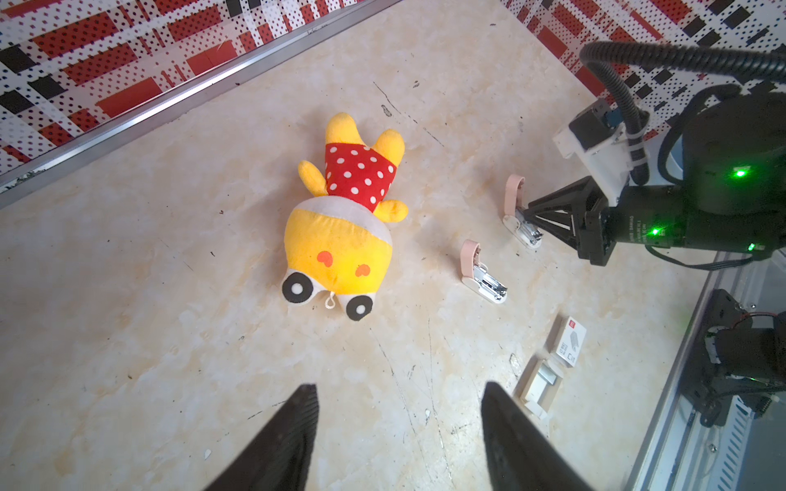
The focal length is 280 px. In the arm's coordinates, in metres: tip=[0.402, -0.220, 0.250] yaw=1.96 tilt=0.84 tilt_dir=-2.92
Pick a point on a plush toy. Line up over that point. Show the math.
Plush toy: at (337, 236)
Spot straight below the gripper: (355, 368)
Offset right in the picture ≈ -0.028 m
Offset up in the picture ≈ 0.115 m
Picture right, in the arm's axes = (cos(yaw), sin(yaw)) = (cos(1.96), sin(1.96)) = (-0.379, 0.925)
Picture up, in the arm's axes = (-sin(yaw), cos(yaw)) = (-0.925, -0.379)
Move = offset right · picture right + offset up · picture up = -0.028 · (-0.379, 0.925) + 0.115 · (-0.925, -0.379) = (-0.096, -0.069) m
Goal = tip + move = (0.402, -0.220) + (-0.096, -0.069) = (0.306, -0.289) m
Length of the move = √((-0.096)² + (-0.069)²) = 0.118 m
Lined up before the move (within 0.02 m)? 0.118 ≥ 0.02, so no
